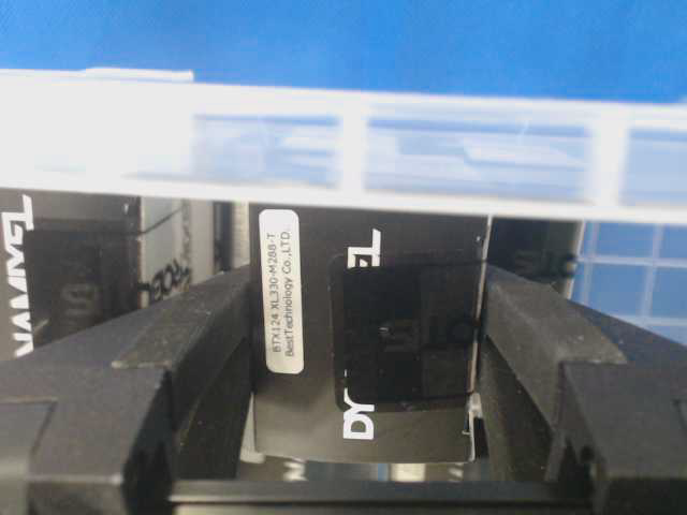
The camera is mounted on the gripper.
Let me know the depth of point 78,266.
About 151 mm from the camera.

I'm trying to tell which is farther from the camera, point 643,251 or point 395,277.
Point 643,251, it's more distant.

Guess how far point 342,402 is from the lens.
I'd estimate 147 mm.

